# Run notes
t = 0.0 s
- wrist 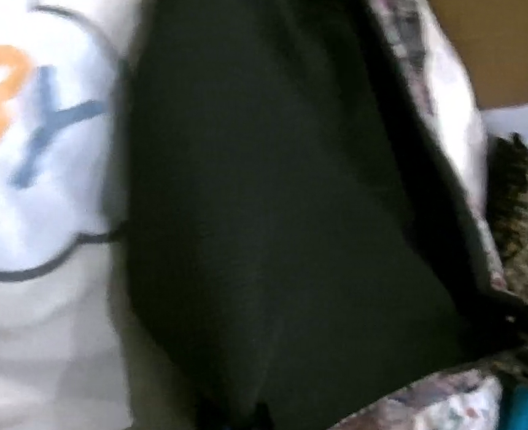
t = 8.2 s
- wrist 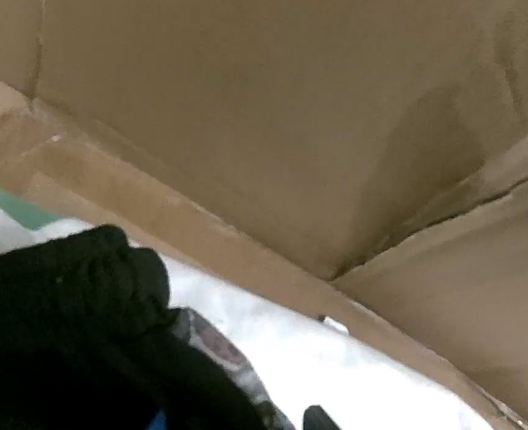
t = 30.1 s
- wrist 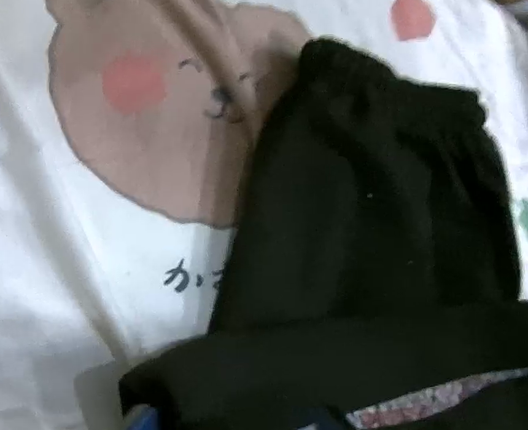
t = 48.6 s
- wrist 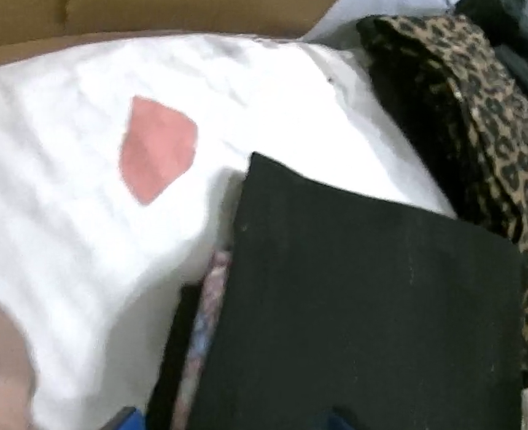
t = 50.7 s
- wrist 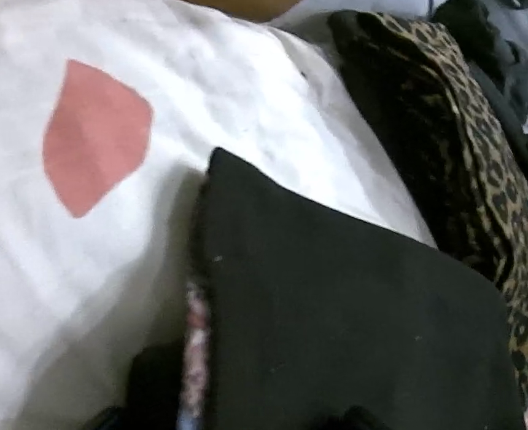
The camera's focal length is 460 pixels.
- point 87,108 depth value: 19.0 cm.
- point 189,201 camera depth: 20.2 cm.
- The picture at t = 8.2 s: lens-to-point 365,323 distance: 24.7 cm.
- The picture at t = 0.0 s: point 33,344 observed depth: 15.4 cm.
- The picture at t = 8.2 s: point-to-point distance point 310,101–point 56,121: 15.8 cm.
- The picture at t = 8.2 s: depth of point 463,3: 11.1 cm.
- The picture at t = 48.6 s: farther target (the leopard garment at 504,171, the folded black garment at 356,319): The leopard garment.
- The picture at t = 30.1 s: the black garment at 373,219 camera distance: 27.6 cm.
